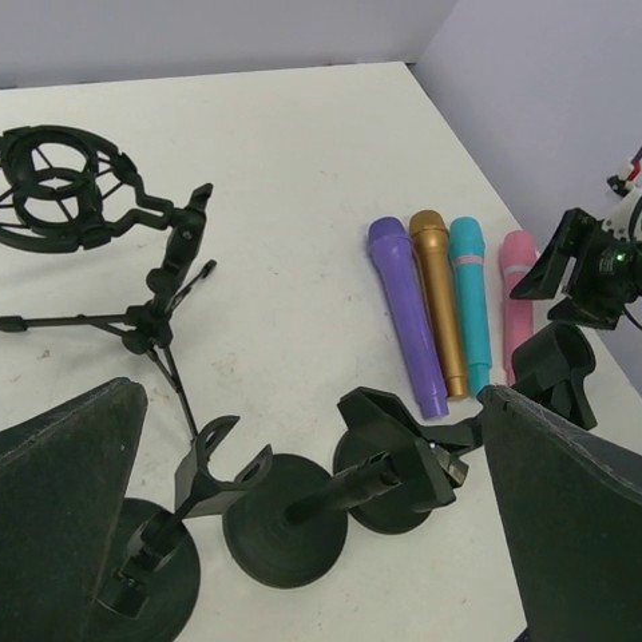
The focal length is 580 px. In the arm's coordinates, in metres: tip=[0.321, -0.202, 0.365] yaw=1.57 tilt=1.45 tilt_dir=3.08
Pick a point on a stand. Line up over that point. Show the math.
Stand: at (126, 609)
Where the gripper would land: (169, 524)
Gap right in the picture ~ -0.006 m
Gap up in the picture ~ -0.033 m
Picture right, in the arm's axes = (cos(yaw), sin(yaw)) = (cos(1.57), sin(1.57)) = (0.001, 1.000)
Picture up, in the arm's axes = (-sin(yaw), cos(yaw)) = (-1.000, 0.001)
Move = gap right * picture right + gap up * picture up = -0.006 * (0.001, 1.000) + (-0.033) * (-1.000, 0.001) = (0.033, -0.006) m
New position = tip + move = (0.321, -0.202) + (0.033, -0.006) = (0.354, -0.208) m
Length of the move = sqrt(0.033**2 + (-0.006)**2) = 0.034 m
Lined up before the move (within 0.02 m)? 0.034 >= 0.02, so no
